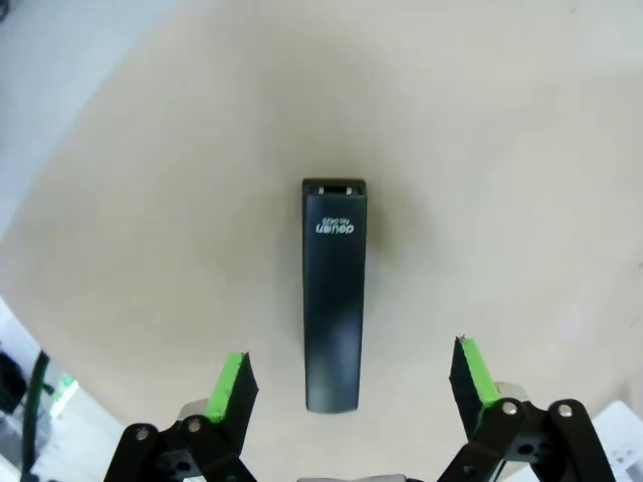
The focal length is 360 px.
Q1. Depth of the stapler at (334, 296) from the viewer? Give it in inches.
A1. 6.5 in

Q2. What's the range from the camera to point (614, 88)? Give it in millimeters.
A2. 164 mm

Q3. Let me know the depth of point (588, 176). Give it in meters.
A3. 0.187 m

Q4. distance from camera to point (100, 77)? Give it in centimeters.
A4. 16.3 cm

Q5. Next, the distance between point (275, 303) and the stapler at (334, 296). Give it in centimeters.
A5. 6.4 cm

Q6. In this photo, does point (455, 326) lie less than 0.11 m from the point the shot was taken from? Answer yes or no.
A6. No

